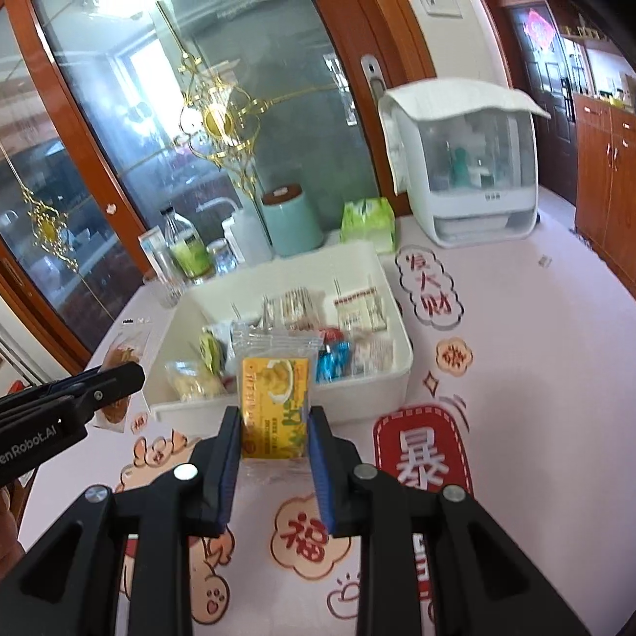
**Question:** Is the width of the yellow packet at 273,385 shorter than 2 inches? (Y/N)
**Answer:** Y.

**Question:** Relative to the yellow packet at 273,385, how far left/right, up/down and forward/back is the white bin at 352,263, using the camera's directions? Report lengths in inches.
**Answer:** Right 4.7 inches, up 5.1 inches and forward 12.8 inches.

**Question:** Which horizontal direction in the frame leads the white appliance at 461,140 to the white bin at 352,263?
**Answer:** Left.

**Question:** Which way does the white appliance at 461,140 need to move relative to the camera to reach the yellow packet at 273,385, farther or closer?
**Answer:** Closer.

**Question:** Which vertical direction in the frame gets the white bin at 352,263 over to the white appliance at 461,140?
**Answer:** Up.

